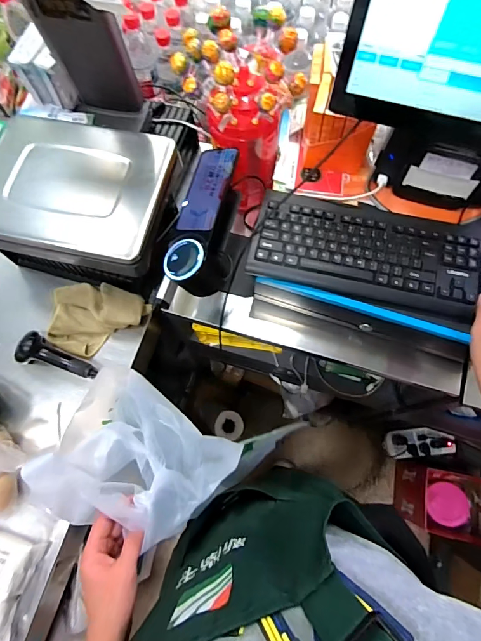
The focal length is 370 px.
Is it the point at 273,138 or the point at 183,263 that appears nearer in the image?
the point at 183,263

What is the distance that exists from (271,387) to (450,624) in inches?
42.54

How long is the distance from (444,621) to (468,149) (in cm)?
55.7

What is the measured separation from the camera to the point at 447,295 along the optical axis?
0.571m

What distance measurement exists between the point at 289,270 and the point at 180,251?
0.582 feet

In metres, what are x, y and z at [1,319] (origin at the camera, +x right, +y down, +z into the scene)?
(-0.508, -0.002, 0.782)

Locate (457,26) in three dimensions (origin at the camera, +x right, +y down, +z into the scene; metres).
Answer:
(0.228, -0.309, 0.387)

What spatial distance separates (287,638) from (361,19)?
56.6 cm

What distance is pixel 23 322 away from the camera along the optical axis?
2.550 feet

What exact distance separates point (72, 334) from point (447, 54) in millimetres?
737

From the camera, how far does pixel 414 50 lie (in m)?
0.413

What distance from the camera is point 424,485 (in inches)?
47.89

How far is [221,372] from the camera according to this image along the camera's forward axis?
1.235 metres

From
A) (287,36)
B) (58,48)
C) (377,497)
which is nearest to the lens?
(287,36)

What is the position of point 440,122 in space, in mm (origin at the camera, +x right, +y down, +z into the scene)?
(274, -271, 504)

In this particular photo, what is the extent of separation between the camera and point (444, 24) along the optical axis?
1.269ft

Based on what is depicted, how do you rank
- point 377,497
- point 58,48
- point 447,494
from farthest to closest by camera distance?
point 377,497
point 447,494
point 58,48

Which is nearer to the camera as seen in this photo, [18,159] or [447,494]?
[18,159]

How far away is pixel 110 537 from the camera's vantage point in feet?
1.372

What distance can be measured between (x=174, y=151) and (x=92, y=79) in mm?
209

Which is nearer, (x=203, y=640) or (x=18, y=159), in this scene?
(x=203, y=640)

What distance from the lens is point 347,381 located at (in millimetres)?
872

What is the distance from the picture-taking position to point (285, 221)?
616 mm
